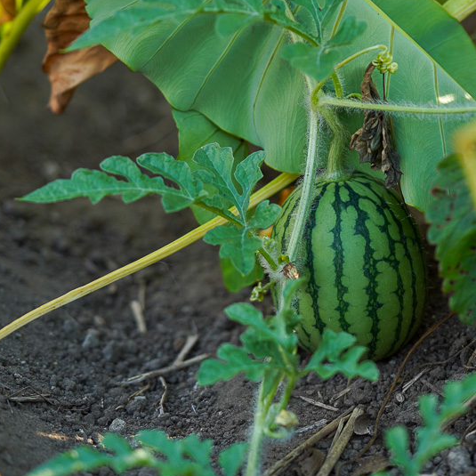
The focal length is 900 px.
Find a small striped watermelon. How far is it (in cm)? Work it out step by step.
Pixel: (357, 264)
Edges: (337, 181), (378, 359)
Size in pixels = sqrt((378 - 337)**2 + (359 - 181)**2) = 183 px
Physical size ~ 9.4 cm
Distance from the camera = focal length * physical size / size in pixels = 900 * 9.4 / 183 = 46.2 cm
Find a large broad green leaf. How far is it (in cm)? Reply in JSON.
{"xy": [275, 85], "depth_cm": 51.3}
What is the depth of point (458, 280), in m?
0.382
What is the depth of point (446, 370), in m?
0.471
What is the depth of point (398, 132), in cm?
47.1
